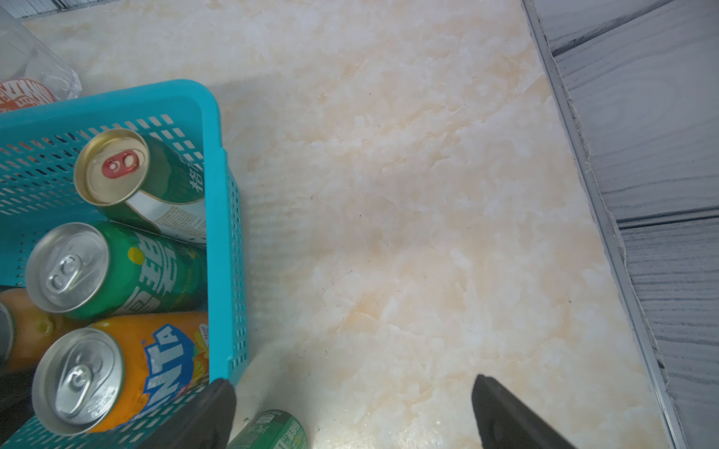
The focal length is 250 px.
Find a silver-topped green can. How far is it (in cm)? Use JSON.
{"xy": [116, 268], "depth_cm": 16.3}
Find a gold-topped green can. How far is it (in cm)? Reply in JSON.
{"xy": [155, 182], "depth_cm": 17.4}
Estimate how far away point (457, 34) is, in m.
0.312
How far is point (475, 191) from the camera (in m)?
0.272
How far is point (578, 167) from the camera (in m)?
0.273
